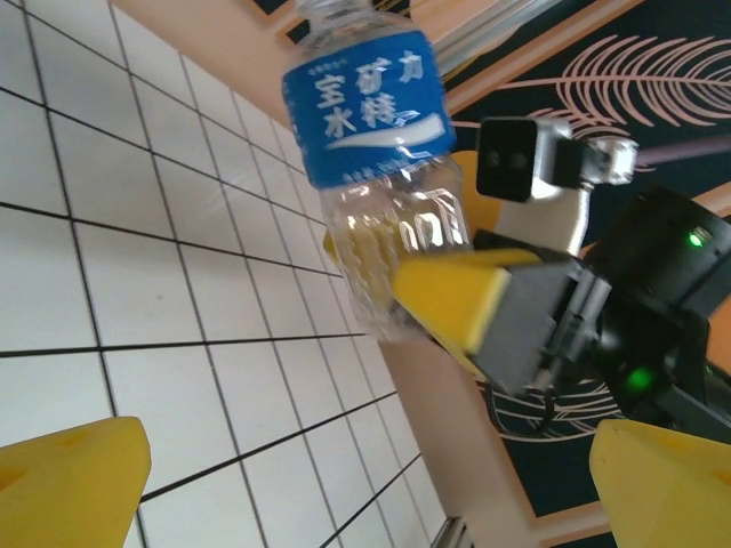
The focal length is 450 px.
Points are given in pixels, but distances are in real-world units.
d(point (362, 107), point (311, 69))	0.023 metres
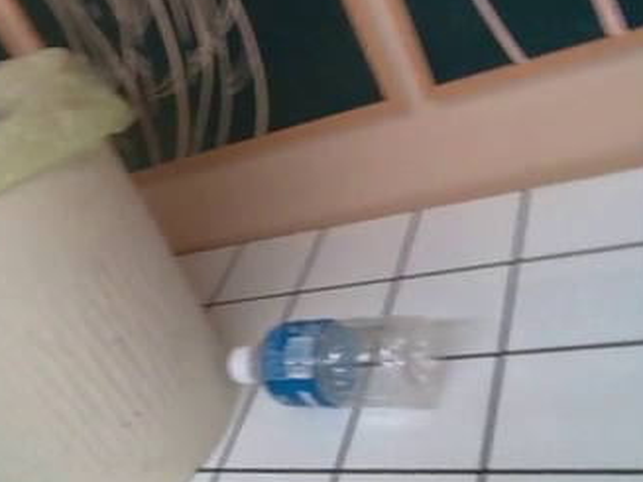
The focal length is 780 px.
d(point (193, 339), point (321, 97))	0.267 metres
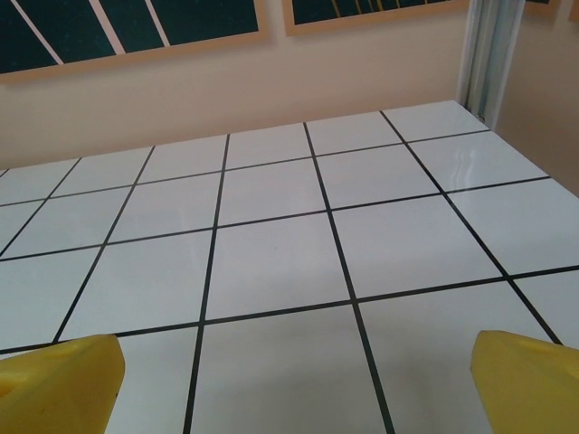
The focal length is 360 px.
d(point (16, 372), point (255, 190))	0.287 metres
